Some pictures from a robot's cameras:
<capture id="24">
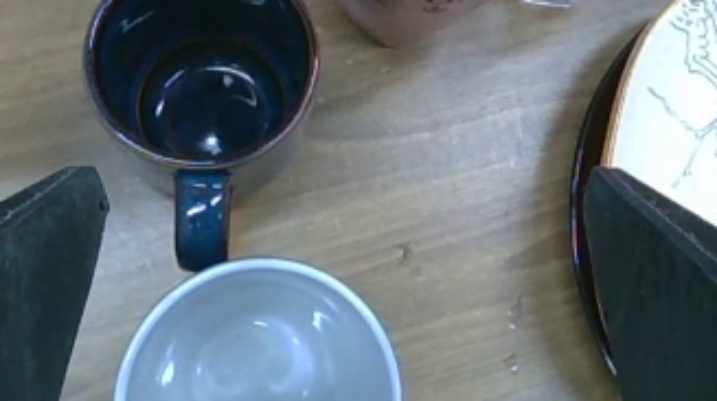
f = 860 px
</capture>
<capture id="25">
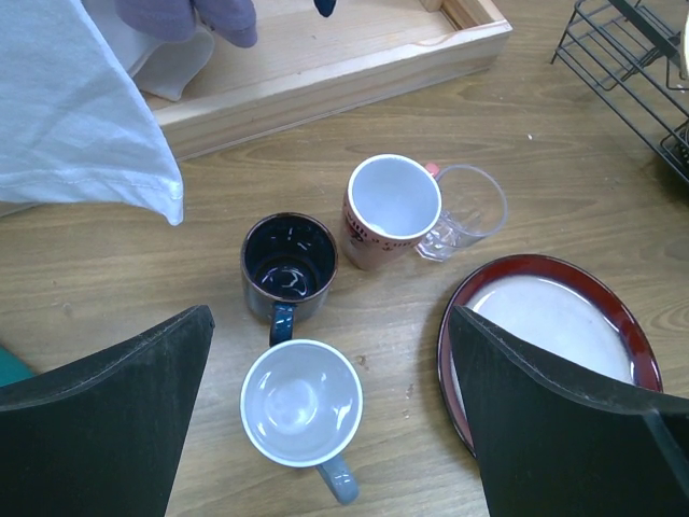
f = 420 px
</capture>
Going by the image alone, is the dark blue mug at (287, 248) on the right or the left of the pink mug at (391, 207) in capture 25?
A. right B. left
B.
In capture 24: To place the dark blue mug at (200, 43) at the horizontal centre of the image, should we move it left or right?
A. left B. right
B.
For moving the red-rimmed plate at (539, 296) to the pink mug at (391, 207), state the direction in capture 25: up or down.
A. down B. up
B.
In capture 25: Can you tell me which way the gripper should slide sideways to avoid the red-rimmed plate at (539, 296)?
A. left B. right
A.
